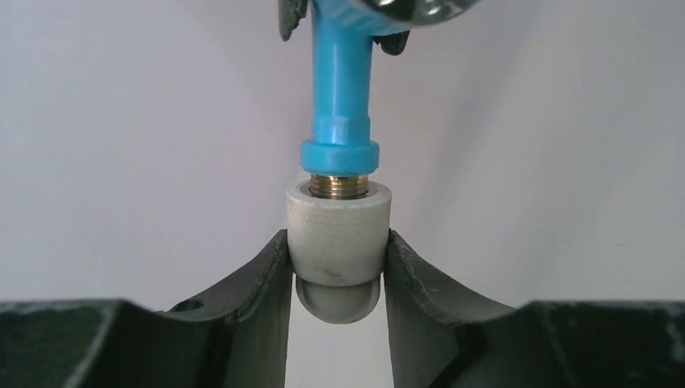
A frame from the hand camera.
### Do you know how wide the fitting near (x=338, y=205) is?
3 cm

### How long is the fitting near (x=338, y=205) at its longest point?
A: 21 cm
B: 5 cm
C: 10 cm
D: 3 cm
B

